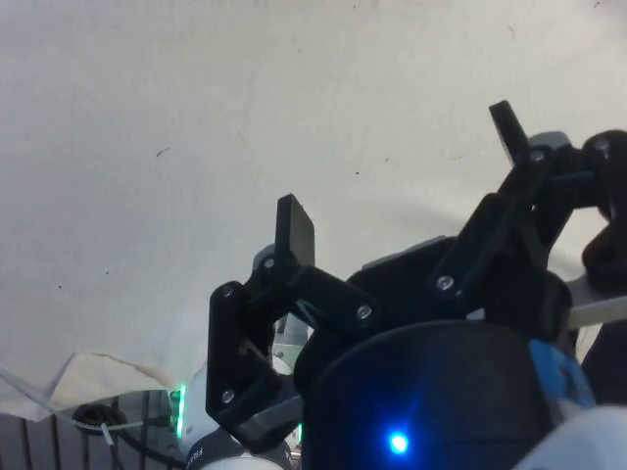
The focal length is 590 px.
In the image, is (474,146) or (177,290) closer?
(474,146)

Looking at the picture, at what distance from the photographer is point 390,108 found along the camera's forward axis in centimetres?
57.9

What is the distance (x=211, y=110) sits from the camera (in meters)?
0.567

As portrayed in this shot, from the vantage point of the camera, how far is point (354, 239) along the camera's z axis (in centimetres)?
67.1

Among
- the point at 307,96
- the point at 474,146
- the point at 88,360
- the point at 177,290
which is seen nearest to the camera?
the point at 307,96

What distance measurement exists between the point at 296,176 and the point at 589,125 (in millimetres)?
301

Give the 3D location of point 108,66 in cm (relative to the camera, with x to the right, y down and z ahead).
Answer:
(-18.5, -16.0, 53.6)

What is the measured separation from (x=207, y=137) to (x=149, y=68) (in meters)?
0.082

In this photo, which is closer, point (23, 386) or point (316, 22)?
point (316, 22)

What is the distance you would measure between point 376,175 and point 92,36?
297 mm

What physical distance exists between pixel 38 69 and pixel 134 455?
1.841 ft

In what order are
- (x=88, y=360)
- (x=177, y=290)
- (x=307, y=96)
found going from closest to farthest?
1. (x=307, y=96)
2. (x=177, y=290)
3. (x=88, y=360)

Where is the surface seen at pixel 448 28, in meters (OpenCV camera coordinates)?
(0.119, -0.195, 0.539)

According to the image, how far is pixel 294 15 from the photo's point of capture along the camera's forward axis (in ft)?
1.710

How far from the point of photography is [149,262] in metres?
0.669

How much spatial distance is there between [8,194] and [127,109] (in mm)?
160

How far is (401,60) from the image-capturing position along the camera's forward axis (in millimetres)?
552

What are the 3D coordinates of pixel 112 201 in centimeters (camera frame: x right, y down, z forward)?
(-21.0, -4.6, 61.8)

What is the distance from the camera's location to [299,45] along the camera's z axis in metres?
0.537

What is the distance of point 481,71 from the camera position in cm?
56.6

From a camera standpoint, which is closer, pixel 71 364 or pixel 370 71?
pixel 370 71

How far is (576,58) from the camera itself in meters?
0.565

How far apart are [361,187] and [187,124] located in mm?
189
